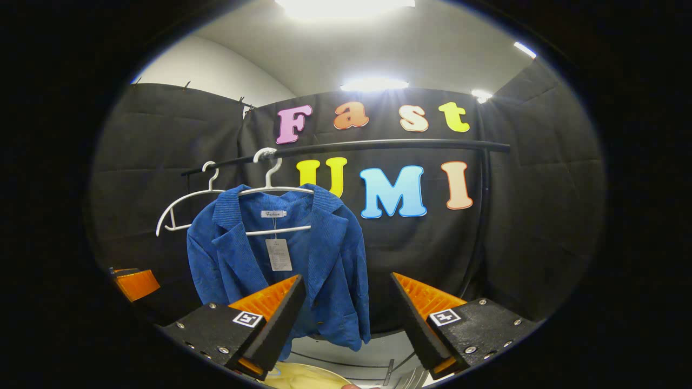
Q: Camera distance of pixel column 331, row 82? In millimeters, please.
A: 2193 millimeters.
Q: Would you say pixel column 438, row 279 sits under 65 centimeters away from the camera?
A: No.
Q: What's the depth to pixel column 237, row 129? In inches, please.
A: 43.5 inches.
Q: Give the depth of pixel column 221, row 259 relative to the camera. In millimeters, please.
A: 263 millimeters.
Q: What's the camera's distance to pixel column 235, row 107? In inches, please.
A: 41.1 inches.
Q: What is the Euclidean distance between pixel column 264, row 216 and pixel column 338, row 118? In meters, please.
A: 0.947 meters.
